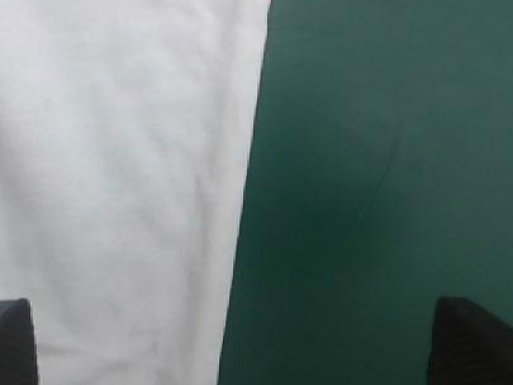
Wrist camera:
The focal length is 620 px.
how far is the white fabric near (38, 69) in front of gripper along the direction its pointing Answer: 10.6 cm from the fingertips.
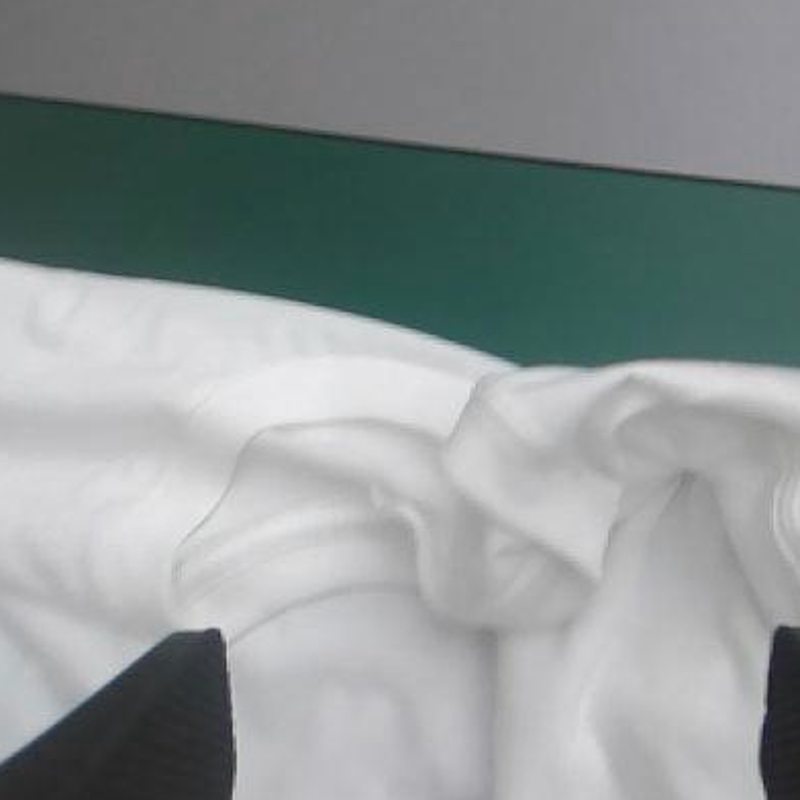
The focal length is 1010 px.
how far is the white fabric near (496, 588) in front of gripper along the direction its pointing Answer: 15.6 cm from the fingertips.
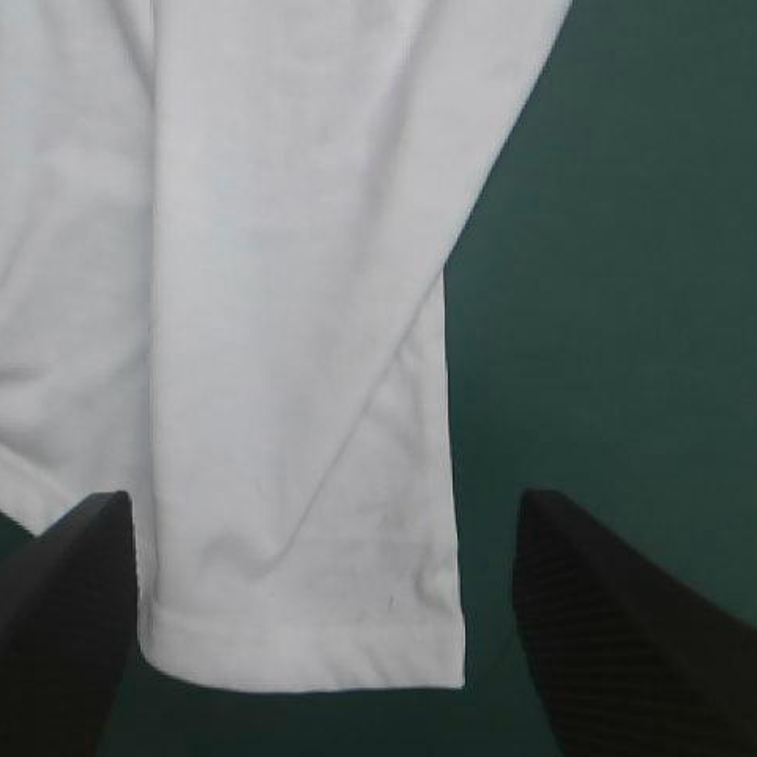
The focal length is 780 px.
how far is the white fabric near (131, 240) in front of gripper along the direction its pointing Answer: 18.8 cm from the fingertips.
